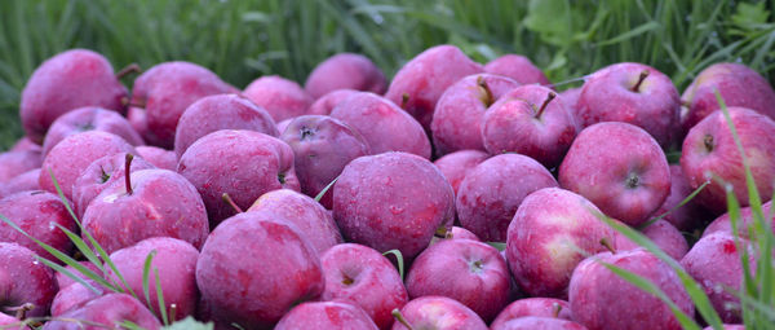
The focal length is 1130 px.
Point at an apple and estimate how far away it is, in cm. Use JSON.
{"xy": [146, 211], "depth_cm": 64.8}
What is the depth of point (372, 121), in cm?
80.6
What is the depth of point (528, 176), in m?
0.72
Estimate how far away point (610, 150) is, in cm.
73.4
